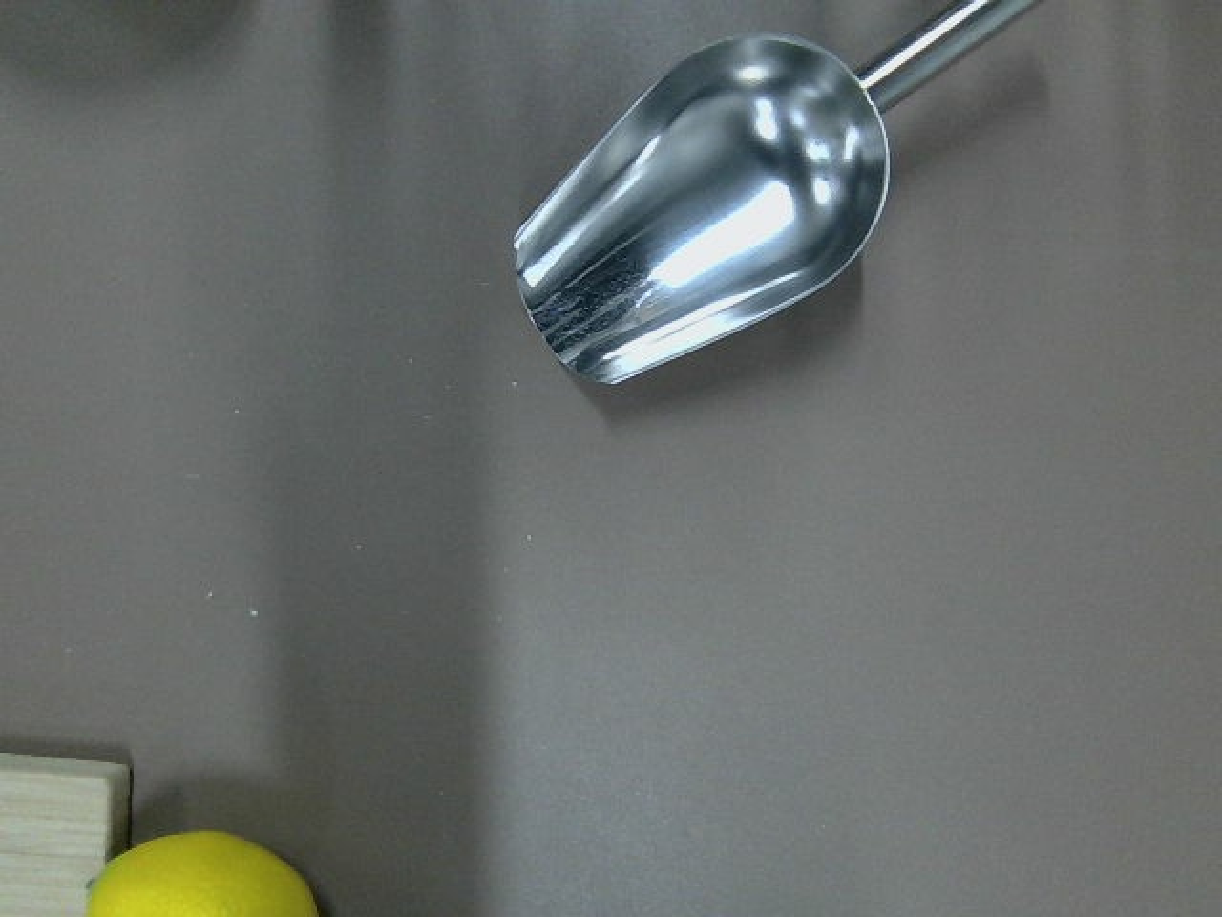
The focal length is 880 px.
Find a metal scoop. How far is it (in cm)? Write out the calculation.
Location: (716, 201)
Opposite edges: (685, 59), (862, 249)
Size in the image = sqrt((862 - 685)^2 + (249 - 59)^2) = 260 px
True size ≈ 9.5 cm
Distance from the camera = focal length * true size / size in the image = 880 * 9.5 / 260 = 32.2 cm
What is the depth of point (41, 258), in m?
0.365
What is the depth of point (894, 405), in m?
0.360
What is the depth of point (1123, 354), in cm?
35.8
